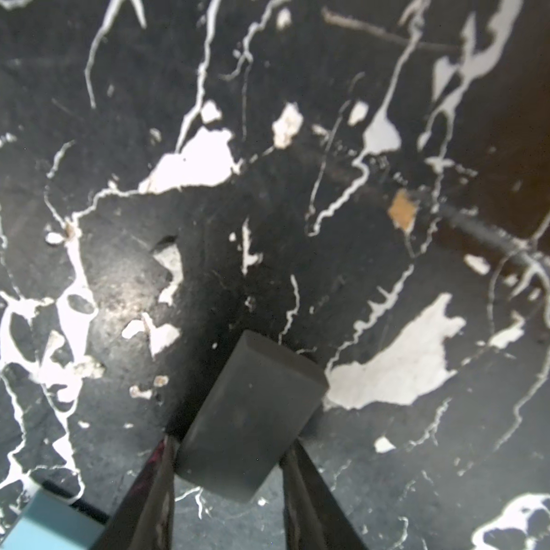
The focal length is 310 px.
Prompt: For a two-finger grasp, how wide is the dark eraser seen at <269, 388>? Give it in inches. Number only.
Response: 1.0

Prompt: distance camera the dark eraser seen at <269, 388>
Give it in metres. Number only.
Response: 0.080

